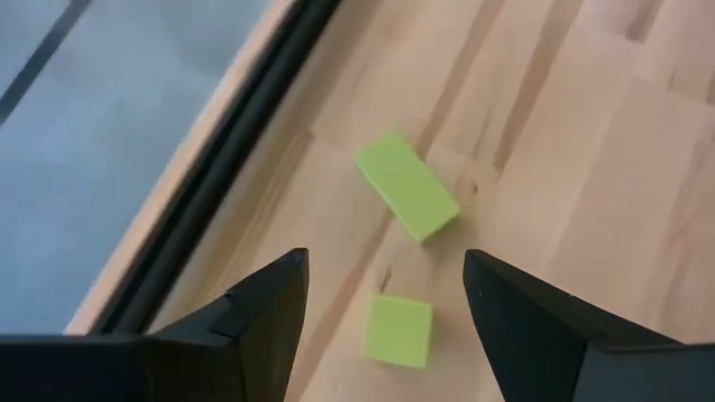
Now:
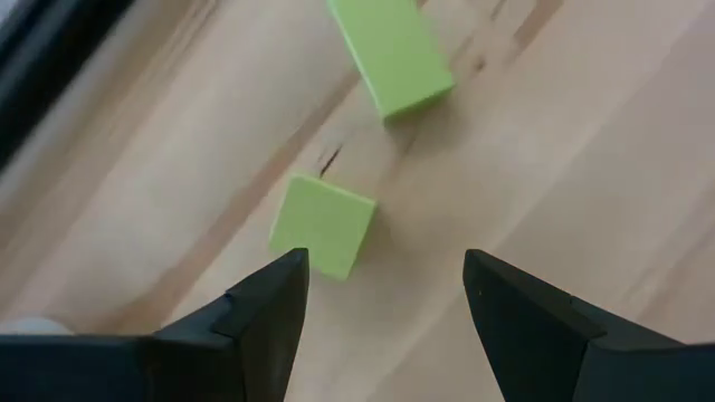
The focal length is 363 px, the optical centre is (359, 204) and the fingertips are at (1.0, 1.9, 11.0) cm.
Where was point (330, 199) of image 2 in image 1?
[400, 310]
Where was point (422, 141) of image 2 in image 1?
[449, 251]
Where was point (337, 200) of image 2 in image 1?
[404, 308]
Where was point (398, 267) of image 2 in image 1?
[459, 352]
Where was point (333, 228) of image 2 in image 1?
[407, 331]
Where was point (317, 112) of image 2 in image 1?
[369, 246]
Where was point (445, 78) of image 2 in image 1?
[453, 207]
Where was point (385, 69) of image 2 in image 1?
[412, 209]
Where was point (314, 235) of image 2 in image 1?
[394, 338]
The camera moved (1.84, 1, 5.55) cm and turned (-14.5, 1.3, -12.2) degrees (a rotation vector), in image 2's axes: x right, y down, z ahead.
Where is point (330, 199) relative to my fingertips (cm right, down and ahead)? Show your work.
In image 1: (400, 310)
Lens distortion: small
Corrected for the turn = (400, 310) rotated by (14.5, -1.3, 12.2) degrees = (377, 221)
Shift in x = 377 - 330 = 47 px
Pixels from centre = 377 - 359 = 18 px
Depth = (focal length * move right - pixels from centre * move ahead) / shift = (363 * 1.84 - 18 * 5.55) / 47 = (667.92 - 99.9) / 47 = 568.02 / 47 = 12.1 cm
Right of the camera = (x - centre x) * depth / focal length = (330 - 359) * 12.1 / 363 = -1.0 cm
Down from the camera = (y - centre y) * depth / focal length = (199 - 204) * 12.1 / 363 = -0.2 cm
Offset = (right, down, depth) - fingertips = (-1.0, -0.2, 12.1) - (1.0, 1.9, 11.0) = (-2.0, -2.1, 1.1) cm
Would the fingertips close on that exact spot? no
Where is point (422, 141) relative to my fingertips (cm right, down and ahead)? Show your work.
In image 1: (449, 251)
Lens distortion: small
Corrected for the turn = (449, 251) rotated by (14.5, -1.3, 12.2) degrees = (438, 176)
Shift in y = 176 - 141 = 35 px
Pixels from centre = 176 - 204 = -28 px
Depth = (focal length * move down - pixels from centre * move ahead) / shift = (363 * 1 - (-28) * 5.55) / 35 = (363 - (-155.4)) / 35 = 518.4 / 35 = 14.8 cm
Right of the camera = (x - centre x) * depth / focal length = (422 - 359) * 14.8 / 363 = 2.6 cm
Down from the camera = (y - centre y) * depth / focal length = (141 - 204) * 14.8 / 363 = -2.6 cm
Offset = (right, down, depth) - fingertips = (2.6, -2.6, 14.8) - (1.0, 1.9, 11.0) = (1.6, -4.5, 3.8) cm
Would the fingertips close on that exact spot? no
